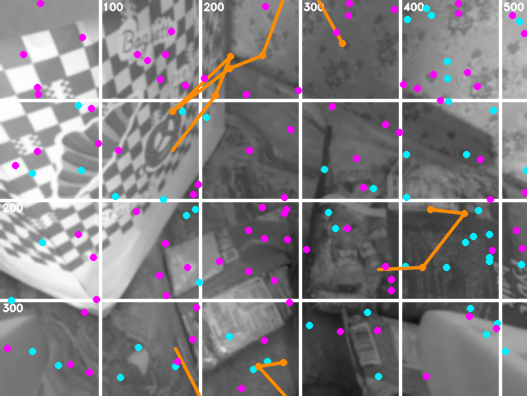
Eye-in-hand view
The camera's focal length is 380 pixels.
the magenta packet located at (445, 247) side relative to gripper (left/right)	right
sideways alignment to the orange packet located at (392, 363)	126 millimetres right
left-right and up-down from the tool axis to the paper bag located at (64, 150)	90 millimetres left / 5 millimetres up
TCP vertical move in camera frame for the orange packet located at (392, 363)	down
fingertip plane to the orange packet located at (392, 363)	136 millimetres
